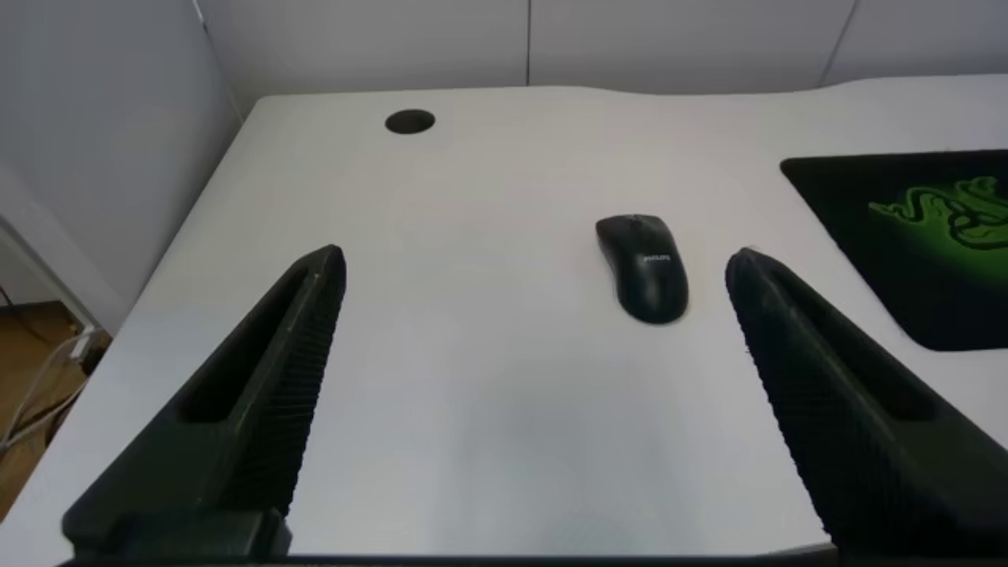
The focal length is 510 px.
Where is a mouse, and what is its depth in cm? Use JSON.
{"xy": [643, 266], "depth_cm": 38.8}
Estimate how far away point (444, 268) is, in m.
0.43
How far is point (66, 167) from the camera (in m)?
0.35
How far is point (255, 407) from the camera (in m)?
0.08
